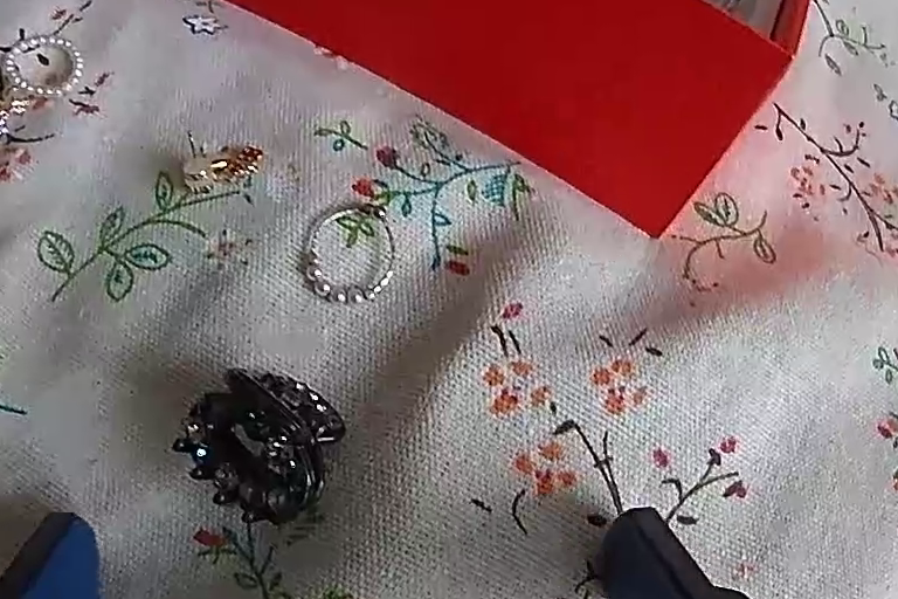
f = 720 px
how wide the black clip is, in millimeters? Number only.
24
